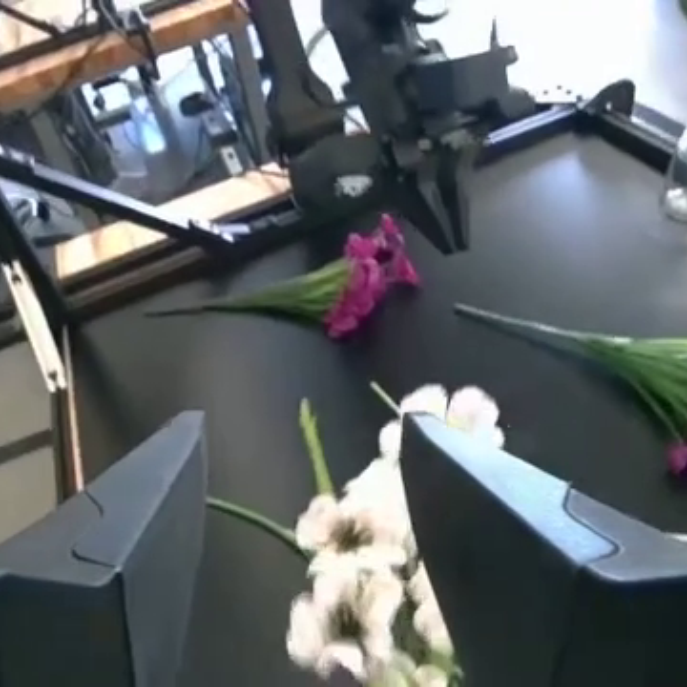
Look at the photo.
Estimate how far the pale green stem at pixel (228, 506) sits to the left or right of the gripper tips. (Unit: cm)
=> Looks like 3.8 cm left.
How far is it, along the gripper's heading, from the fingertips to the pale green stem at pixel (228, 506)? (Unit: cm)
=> 34.7 cm from the fingertips.
